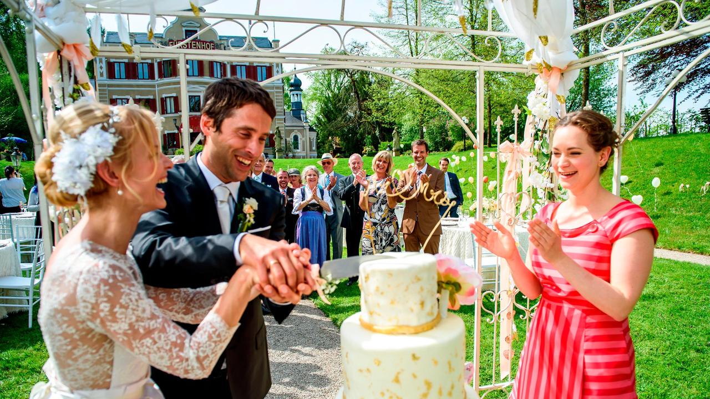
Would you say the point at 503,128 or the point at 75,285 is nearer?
the point at 75,285

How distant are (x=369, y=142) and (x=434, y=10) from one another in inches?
910

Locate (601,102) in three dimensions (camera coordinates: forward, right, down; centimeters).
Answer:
(3581, 1993, -782)

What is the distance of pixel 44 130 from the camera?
255 centimetres

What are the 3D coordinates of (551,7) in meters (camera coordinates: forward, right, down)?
(3.16, 1.40, -1.37)

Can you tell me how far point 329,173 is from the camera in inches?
337

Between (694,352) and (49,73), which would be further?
(694,352)

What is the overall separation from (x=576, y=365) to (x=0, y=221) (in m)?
11.3

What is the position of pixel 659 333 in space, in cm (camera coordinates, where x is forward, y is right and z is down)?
(556, 382, 169)

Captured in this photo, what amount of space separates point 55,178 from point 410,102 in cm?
2551

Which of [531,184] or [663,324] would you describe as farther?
[663,324]

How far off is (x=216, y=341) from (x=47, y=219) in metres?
1.62

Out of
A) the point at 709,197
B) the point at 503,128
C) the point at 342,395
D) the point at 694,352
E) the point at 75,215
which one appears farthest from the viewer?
the point at 503,128

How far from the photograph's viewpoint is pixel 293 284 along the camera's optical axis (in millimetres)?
1376

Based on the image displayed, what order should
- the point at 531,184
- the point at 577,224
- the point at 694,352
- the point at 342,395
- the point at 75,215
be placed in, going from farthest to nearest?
1. the point at 694,352
2. the point at 531,184
3. the point at 75,215
4. the point at 577,224
5. the point at 342,395

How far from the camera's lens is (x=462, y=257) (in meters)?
7.34

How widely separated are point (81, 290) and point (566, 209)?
234 cm

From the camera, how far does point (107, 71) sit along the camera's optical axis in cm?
3609

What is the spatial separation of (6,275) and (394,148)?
2599 centimetres

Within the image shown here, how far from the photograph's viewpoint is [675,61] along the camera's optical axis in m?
18.3

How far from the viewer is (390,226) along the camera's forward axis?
6.77 m

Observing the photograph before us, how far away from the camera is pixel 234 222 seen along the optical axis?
82.3 inches

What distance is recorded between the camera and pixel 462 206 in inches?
446
